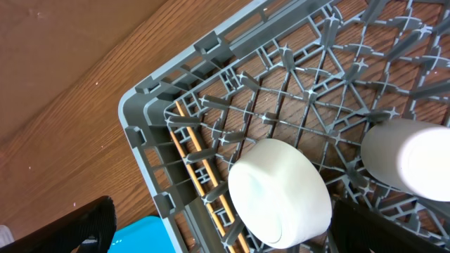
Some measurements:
The gripper is lined up with the grey dish rack at pixel [244, 41] once it moves 0.025 m to the right and 0.049 m up.
The axial distance from the jaws to the grey dish rack at pixel [244, 41] is 0.232 m.
